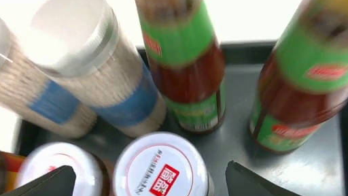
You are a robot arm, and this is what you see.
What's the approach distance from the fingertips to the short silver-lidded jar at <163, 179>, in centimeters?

Still 0.7 cm.

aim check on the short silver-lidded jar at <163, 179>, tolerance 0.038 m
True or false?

True

